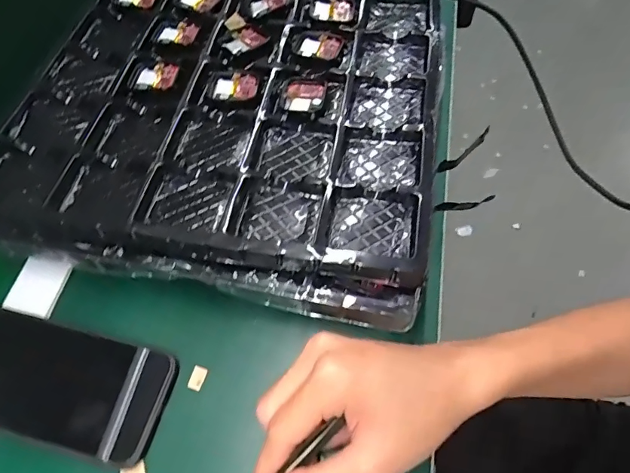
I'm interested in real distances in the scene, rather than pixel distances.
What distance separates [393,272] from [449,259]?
1001 mm

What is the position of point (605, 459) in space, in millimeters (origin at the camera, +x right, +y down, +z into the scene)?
(276, 211, 430)

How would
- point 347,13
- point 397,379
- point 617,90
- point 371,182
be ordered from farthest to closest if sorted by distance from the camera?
point 617,90
point 347,13
point 371,182
point 397,379

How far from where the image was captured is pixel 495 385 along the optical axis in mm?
283

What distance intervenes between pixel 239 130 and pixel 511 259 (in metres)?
1.03

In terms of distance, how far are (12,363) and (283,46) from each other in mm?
344

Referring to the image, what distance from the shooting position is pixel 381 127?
14.50 inches

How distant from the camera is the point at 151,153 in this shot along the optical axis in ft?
1.15

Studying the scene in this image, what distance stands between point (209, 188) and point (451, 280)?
3.395 ft

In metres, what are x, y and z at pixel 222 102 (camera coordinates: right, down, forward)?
(-0.077, -0.112, 0.383)

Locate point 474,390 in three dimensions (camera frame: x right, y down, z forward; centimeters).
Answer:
(9.7, 9.3, 27.6)

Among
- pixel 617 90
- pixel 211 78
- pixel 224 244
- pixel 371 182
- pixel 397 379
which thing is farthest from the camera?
pixel 617 90

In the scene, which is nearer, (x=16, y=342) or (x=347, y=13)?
(x=16, y=342)

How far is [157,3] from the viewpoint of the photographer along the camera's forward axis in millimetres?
451

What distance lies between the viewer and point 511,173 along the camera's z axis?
1.28m

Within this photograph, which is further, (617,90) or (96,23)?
(617,90)

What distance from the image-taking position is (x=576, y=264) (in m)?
1.20

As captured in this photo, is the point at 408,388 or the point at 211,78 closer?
the point at 408,388

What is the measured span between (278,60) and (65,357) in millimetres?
308

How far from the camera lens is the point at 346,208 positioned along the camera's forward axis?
0.33 metres

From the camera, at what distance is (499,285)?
1242 millimetres

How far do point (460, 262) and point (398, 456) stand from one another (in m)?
1.04

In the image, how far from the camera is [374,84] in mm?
387
